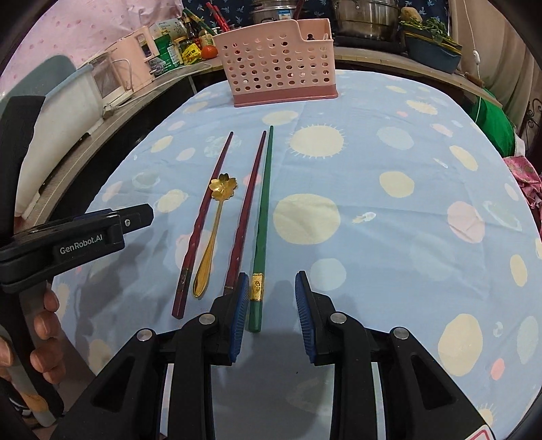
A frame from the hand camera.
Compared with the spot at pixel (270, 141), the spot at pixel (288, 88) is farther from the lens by 5 cm.
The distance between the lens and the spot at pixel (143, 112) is 49 cm.
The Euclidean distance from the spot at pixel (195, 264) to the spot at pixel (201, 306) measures 4 cm.
